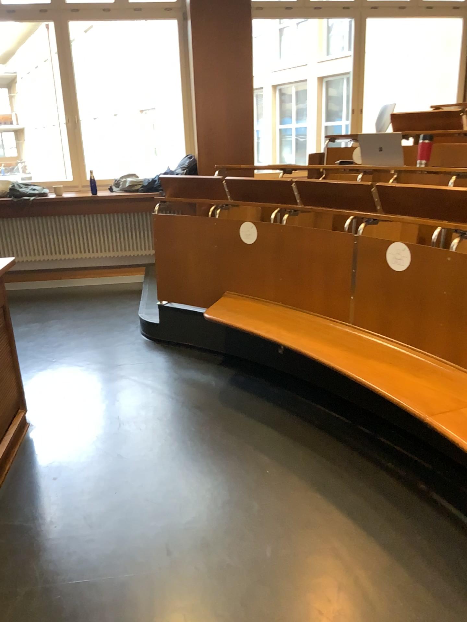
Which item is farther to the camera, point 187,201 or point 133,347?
point 133,347

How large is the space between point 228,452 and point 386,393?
0.88 metres

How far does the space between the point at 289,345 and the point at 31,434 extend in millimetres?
1455

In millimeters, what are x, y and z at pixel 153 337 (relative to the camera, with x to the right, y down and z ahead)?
(-614, 260, 4012)

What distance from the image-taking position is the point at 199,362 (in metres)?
3.63

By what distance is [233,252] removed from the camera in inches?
135

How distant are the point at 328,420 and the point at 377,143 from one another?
1893 mm

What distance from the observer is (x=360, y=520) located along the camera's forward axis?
211 centimetres

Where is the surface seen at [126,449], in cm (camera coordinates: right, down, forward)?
(-54, 74, 263)

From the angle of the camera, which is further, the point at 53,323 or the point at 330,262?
the point at 53,323

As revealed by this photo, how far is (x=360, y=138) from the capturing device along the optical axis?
3.56 meters

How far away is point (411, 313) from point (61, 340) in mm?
2760

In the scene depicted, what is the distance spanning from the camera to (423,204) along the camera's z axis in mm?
2496

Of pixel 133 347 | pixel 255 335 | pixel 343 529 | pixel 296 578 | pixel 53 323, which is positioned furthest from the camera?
pixel 53 323

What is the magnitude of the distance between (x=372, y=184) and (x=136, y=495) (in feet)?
6.44

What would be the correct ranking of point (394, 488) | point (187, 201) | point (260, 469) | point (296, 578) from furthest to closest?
point (187, 201) > point (260, 469) > point (394, 488) > point (296, 578)

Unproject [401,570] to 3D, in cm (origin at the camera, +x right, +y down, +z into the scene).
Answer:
(61, 96, 186)

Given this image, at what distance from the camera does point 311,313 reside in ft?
10.0

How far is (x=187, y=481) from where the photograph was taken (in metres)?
2.39

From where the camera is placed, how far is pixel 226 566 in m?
1.90

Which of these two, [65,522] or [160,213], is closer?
[65,522]

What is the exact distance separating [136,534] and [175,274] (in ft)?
6.79

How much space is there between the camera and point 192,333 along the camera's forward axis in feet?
12.7
